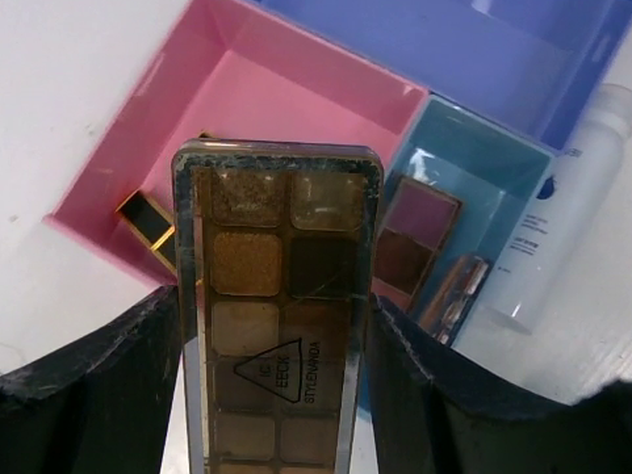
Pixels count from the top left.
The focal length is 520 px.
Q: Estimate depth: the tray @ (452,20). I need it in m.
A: It's 0.365 meters away.
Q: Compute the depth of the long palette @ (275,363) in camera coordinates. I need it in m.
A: 0.147 meters from the camera.
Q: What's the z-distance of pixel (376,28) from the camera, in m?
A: 0.366 meters from the camera.
